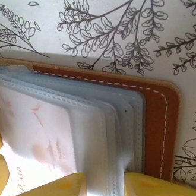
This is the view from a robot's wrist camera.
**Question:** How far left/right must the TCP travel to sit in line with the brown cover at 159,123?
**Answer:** right 2cm

